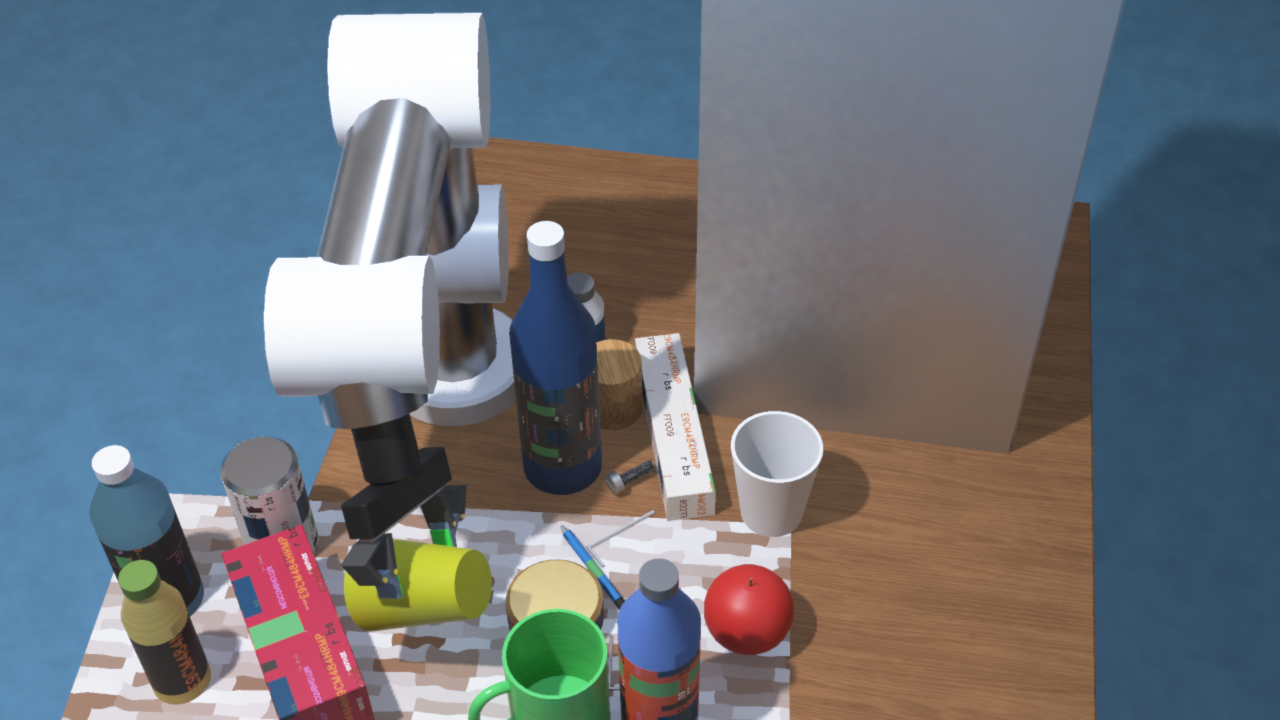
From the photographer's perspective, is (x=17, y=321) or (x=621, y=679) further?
(x=17, y=321)

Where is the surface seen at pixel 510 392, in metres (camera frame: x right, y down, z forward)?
(-0.127, 0.032, 1.554)

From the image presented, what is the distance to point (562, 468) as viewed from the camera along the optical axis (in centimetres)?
146.5

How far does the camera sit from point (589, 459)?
147.4 centimetres

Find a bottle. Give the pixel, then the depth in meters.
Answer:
[141,524], 1.300 meters

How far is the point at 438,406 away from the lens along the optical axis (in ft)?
5.02

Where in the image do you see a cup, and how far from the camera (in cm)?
(425, 588), 126.5 cm

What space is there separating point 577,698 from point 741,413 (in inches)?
15.92

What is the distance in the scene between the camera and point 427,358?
122.0cm

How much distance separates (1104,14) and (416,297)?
54.8 cm

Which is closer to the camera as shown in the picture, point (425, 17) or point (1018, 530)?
point (425, 17)

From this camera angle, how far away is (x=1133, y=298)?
2.70m

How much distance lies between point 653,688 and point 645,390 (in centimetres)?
37.1

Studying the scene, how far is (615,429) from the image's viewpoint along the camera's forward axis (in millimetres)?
1547

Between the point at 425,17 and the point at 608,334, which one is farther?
the point at 608,334

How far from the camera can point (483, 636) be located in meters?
1.39

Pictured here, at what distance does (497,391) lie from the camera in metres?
1.54

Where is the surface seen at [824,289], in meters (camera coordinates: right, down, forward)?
(0.164, -0.063, 1.406)

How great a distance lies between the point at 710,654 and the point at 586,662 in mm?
116
